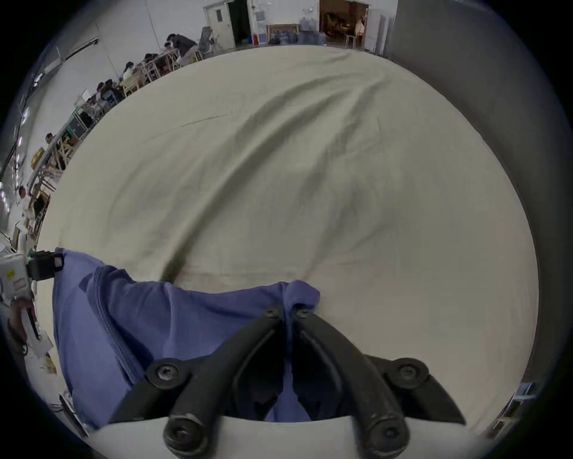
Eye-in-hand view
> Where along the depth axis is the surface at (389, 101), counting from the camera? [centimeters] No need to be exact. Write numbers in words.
twenty-one centimetres
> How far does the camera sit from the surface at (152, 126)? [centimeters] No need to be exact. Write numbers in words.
twenty-four centimetres
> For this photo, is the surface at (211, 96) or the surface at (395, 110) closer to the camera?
the surface at (395, 110)
